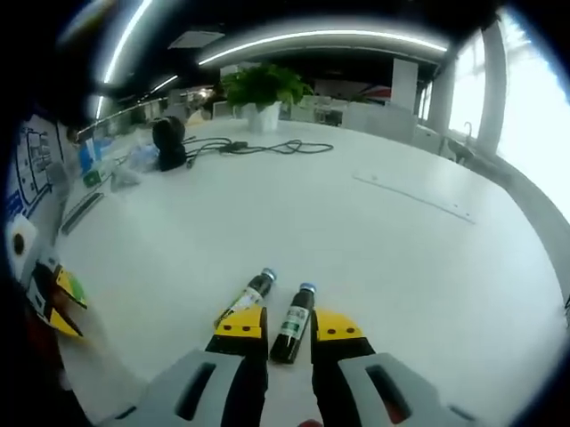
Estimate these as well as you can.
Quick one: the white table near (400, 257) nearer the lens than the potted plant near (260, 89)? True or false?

True

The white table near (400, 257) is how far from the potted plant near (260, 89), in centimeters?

Approximately 69.8 cm.

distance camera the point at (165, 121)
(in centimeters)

Estimated at 34.2 cm.

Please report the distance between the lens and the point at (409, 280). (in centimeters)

Maybe 16.5 cm.

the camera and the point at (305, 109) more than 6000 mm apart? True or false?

False

